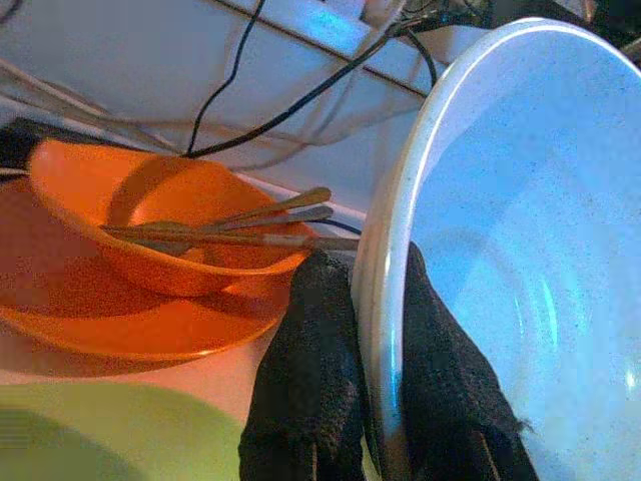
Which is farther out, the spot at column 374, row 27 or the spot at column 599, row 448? Probably the spot at column 374, row 27.
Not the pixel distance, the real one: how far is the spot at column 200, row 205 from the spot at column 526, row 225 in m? approx 0.28 meters
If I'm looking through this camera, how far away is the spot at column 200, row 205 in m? It's 0.36 meters away.
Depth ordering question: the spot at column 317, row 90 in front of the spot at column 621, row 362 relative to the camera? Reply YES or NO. NO
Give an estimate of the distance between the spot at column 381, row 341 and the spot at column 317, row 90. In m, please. ~0.36 meters
